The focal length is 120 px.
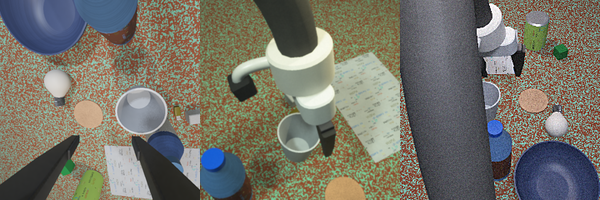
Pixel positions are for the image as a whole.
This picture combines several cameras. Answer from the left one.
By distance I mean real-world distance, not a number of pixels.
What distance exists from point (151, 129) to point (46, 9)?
0.34 meters

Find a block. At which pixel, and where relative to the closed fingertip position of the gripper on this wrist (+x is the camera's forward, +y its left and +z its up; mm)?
(196, 116), offset (78, -201, 15)

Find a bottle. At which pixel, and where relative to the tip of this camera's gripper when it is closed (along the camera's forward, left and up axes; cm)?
(167, 143), offset (3.0, -10.5, -2.2)

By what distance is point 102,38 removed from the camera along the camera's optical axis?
0.858ft

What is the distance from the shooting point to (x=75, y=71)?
30.4 cm

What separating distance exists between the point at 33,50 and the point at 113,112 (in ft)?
0.73

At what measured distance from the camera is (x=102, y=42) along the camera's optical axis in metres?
0.26

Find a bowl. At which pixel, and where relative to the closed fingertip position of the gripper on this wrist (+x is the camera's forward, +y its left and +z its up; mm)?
[43, 24], offset (132, 135, 223)

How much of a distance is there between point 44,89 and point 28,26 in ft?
0.49

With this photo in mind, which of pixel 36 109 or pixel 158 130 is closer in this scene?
pixel 158 130

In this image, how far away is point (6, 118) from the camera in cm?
42.4

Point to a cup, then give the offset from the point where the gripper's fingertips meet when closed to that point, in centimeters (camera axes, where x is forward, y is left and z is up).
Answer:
(141, 110), offset (12.0, -9.3, 2.5)

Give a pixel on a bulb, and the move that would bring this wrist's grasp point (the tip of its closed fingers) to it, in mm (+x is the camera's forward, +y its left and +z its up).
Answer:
[58,85], offset (116, 98, 82)

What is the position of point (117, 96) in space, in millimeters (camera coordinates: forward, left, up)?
(294, -46, 8)

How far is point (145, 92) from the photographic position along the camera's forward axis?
266 mm

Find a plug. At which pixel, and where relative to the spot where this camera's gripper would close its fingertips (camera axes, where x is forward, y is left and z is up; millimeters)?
(177, 112), offset (102, -173, 22)

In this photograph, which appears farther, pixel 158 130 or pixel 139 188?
pixel 139 188

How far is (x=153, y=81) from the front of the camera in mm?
257

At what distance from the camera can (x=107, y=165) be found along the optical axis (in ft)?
1.23

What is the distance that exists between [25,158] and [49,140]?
151mm

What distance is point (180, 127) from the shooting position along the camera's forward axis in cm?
27.2

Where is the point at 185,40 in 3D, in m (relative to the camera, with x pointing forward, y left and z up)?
(0.216, -0.173, 0.120)
